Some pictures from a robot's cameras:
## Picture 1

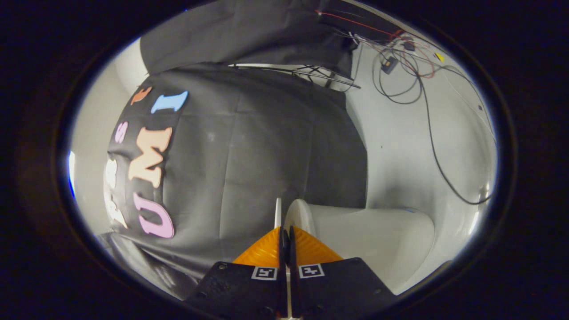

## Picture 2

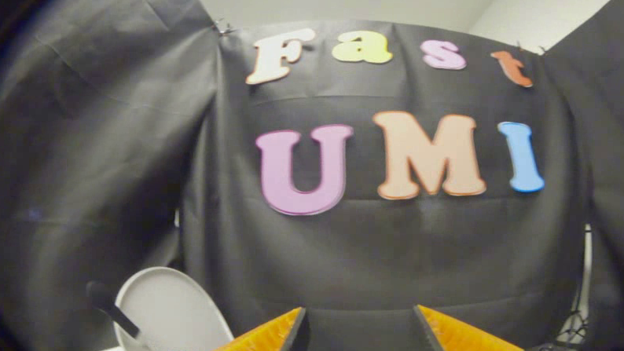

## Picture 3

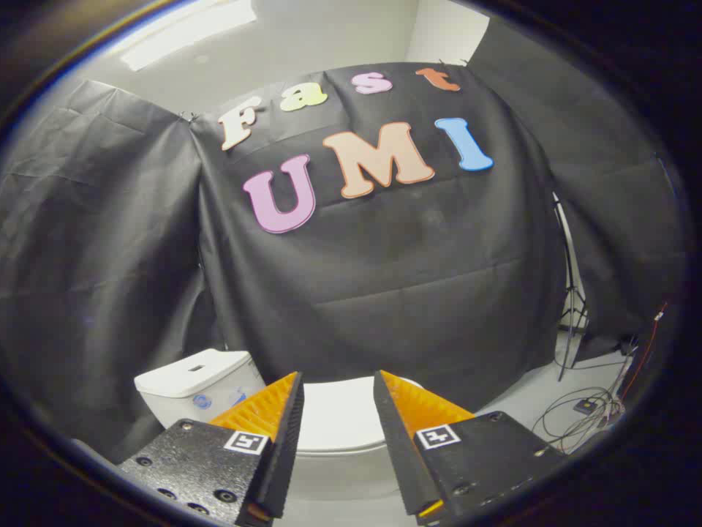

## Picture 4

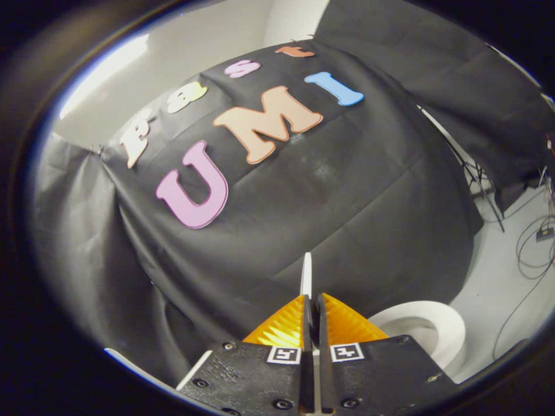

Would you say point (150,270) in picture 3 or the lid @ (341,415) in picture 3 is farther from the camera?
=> point (150,270) in picture 3
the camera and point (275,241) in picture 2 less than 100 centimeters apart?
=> Yes.
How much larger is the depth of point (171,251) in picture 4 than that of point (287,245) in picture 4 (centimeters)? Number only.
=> 8.7
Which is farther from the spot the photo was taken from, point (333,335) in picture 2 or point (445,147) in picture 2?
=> point (445,147) in picture 2
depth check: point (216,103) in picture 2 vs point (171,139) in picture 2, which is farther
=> point (216,103) in picture 2
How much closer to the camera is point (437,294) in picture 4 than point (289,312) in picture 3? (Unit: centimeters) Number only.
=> 37.9
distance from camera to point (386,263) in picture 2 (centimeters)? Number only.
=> 62.0
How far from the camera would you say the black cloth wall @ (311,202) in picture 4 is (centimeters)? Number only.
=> 57.4
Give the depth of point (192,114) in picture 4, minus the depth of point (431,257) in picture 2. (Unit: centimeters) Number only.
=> 16.9
